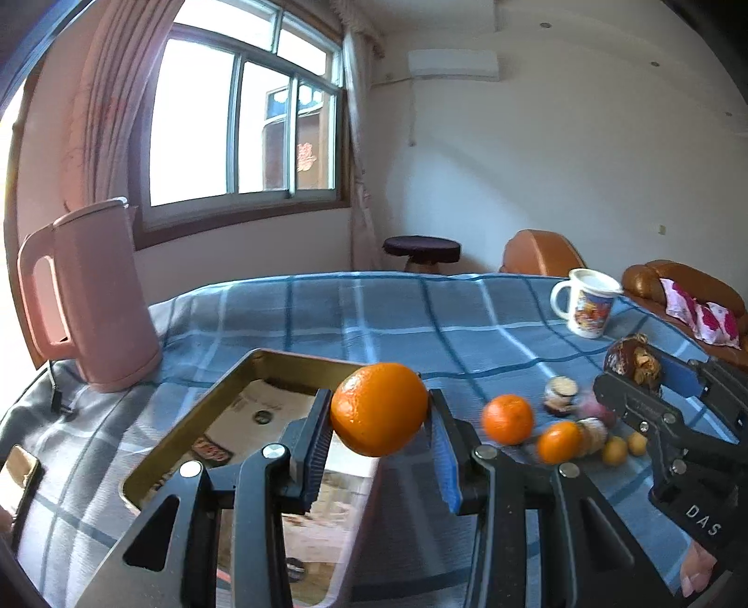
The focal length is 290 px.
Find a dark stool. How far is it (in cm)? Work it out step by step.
Location: (424, 252)
Opposite edges: (385, 251), (459, 257)
Size in pixels = sqrt((459 - 385)**2 + (257 - 251)**2) = 74 px
Physical size ~ 57.2 cm
Distance = focal length * physical size / size in pixels = 290 * 57.2 / 74 = 224.2 cm
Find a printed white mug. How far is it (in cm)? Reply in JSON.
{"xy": [593, 294], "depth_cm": 36.0}
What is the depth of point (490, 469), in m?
0.069
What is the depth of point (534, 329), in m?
0.422
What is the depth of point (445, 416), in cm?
9.8
